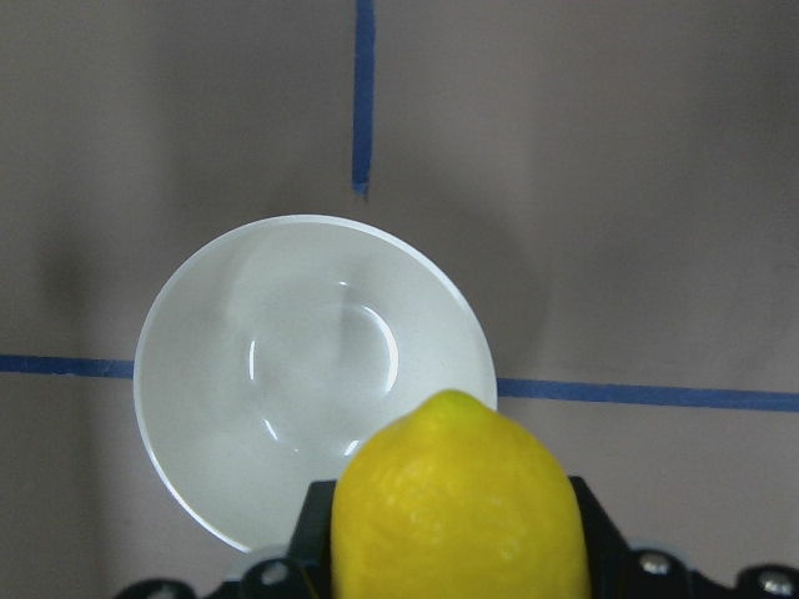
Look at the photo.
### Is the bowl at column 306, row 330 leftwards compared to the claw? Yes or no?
yes

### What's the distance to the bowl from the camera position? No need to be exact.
30 centimeters

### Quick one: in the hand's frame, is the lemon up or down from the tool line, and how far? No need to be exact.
2 centimeters up

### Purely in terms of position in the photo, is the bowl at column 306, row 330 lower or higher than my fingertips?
higher

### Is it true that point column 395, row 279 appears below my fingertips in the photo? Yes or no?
no

